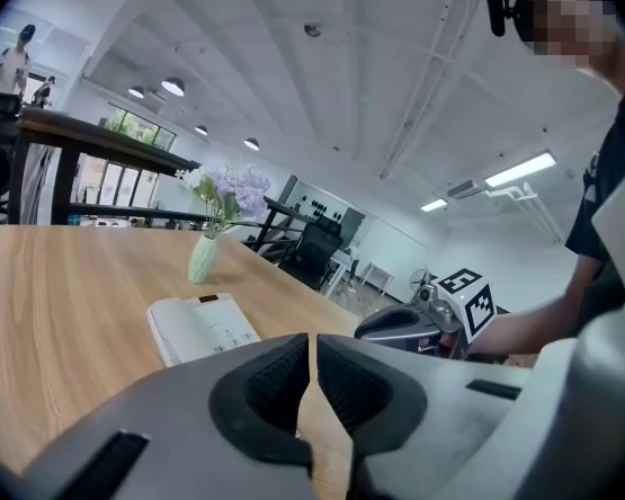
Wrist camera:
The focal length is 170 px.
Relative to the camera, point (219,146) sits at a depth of 550.7 centimetres.
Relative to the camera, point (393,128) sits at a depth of 285.6 centimetres.
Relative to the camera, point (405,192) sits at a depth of 487.5 centimetres.
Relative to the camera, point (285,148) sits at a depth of 542.6 centimetres.
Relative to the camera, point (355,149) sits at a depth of 439.0 centimetres.
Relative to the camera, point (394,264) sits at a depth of 499.6 centimetres.
